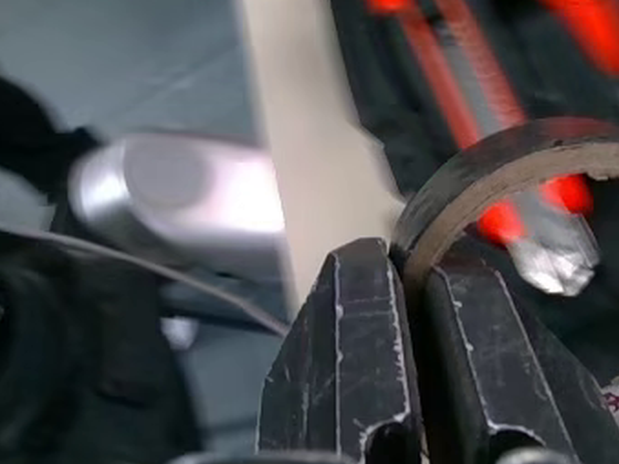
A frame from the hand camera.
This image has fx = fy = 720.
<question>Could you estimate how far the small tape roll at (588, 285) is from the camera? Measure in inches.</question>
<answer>About 7.1 inches</answer>
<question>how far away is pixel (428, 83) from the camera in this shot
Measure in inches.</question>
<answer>About 8.8 inches</answer>
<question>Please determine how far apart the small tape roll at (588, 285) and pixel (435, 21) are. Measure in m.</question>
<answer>About 0.101 metres</answer>
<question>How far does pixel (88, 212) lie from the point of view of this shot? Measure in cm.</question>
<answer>About 43.2 centimetres</answer>
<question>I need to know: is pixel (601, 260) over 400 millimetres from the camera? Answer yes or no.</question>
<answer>No</answer>
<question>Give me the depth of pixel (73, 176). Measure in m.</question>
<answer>About 0.456 metres</answer>
